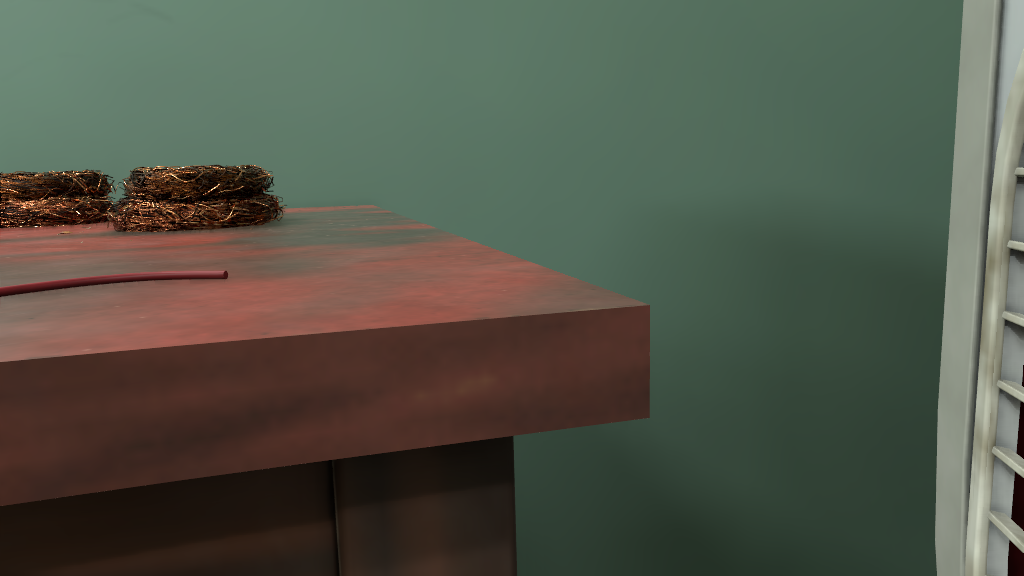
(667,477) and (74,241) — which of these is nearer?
(74,241)

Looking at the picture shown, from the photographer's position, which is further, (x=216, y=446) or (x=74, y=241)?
(x=74, y=241)

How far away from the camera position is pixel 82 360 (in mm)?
181

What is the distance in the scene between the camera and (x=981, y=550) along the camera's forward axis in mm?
459

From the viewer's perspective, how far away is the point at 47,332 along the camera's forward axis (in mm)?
207

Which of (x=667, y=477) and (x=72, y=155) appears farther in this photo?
(x=667, y=477)

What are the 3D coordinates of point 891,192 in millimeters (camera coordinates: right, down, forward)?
(541, -136, 1102)

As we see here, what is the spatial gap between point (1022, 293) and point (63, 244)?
56.5 cm

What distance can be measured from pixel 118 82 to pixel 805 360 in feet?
3.064

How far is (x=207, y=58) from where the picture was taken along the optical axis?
2.701ft

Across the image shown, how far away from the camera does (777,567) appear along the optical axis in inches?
44.89

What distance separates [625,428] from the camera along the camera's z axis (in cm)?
103.3

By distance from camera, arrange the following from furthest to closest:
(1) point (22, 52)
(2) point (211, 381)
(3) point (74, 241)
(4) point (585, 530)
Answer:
(4) point (585, 530), (1) point (22, 52), (3) point (74, 241), (2) point (211, 381)

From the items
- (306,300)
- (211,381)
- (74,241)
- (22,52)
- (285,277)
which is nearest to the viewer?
(211,381)

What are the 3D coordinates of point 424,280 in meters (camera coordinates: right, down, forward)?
(-0.032, -0.003, 0.284)

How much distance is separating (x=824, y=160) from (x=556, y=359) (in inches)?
37.88

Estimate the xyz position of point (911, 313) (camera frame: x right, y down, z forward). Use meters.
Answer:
(0.591, 0.038, 1.144)

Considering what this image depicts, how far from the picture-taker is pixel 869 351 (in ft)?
3.713

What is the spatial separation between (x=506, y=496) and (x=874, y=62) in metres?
1.019

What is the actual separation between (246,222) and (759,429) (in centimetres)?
79.0

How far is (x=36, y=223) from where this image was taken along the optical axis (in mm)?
643

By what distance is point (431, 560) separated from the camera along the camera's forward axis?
257mm

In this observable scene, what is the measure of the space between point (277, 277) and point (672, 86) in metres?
0.783
